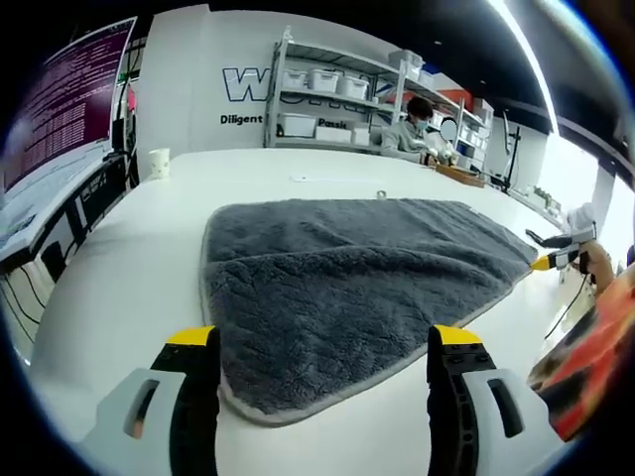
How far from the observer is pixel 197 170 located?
1.829 feet

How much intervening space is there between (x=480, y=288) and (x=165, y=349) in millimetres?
324

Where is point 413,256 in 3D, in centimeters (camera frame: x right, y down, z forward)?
(11.3, 2.3, 24.2)

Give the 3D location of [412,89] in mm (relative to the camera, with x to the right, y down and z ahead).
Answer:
(1458, -2384, 2544)

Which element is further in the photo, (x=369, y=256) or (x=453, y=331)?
(x=369, y=256)

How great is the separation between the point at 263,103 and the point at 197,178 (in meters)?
2.282

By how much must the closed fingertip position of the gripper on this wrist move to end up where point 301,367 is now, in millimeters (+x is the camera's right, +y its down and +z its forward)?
(-12, 40, 2)

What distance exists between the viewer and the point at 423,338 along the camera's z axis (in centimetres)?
15.7

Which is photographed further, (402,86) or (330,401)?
(402,86)

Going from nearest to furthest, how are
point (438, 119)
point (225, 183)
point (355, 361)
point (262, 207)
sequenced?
1. point (355, 361)
2. point (262, 207)
3. point (225, 183)
4. point (438, 119)

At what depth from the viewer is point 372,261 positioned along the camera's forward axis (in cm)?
23.1

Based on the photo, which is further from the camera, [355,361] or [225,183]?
[225,183]

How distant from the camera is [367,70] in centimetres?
221.1

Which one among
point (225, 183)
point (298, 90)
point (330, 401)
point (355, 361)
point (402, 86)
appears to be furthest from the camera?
point (402, 86)

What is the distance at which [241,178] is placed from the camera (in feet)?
1.650

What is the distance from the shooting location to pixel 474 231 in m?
0.370

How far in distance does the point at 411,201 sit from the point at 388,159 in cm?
88.1

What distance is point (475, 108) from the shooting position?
334.1 centimetres

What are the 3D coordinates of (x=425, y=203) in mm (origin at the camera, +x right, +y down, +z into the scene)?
(253, -83, 467)

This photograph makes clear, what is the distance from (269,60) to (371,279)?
2875 millimetres

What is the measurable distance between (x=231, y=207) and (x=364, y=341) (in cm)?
27.9

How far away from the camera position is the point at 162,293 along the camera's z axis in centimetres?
16.3

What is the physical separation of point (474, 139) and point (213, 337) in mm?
4776

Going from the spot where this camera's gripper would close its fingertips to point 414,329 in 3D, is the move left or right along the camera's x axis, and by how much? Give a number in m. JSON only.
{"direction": "right", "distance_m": 0.087}

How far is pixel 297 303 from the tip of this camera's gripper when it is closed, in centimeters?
5.4

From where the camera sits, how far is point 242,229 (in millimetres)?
266

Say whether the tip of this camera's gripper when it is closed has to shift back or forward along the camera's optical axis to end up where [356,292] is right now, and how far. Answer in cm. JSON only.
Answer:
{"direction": "forward", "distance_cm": 7.3}
